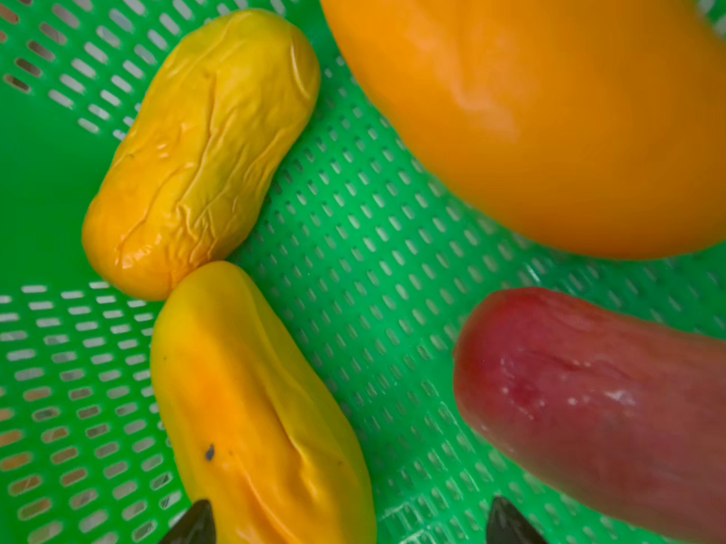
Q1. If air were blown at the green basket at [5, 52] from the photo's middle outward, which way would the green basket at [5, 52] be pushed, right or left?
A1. Left

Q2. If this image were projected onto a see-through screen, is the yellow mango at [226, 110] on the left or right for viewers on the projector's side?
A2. Left

